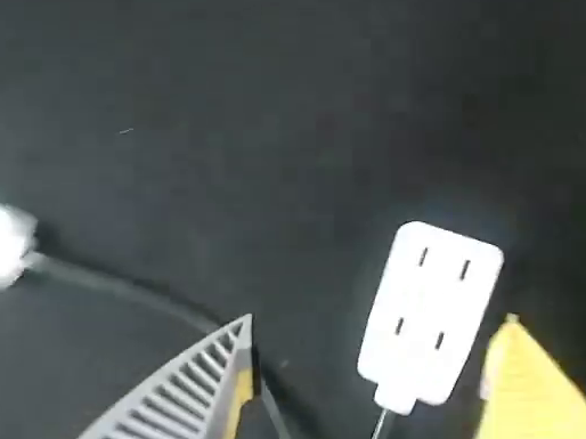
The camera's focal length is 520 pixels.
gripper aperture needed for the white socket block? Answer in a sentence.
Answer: My estimate is 3.3 cm.
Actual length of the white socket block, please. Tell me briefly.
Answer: around 6.0 cm
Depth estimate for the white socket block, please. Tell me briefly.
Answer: Around 16.5 cm.
